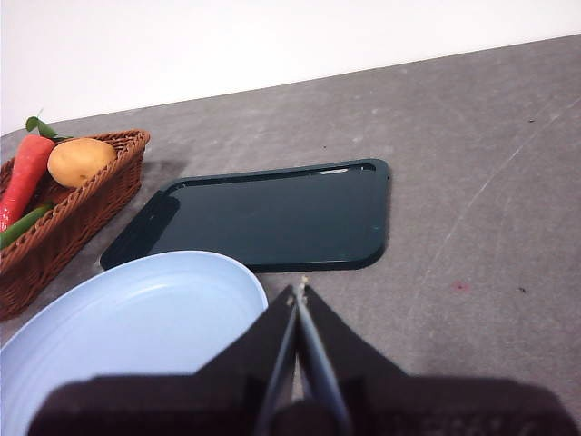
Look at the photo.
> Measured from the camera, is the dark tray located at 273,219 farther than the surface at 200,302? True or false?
True.
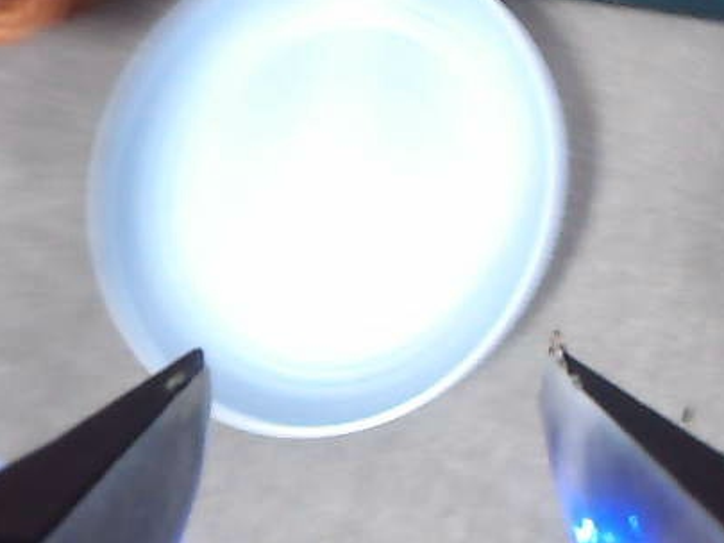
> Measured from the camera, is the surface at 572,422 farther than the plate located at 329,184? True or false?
False.
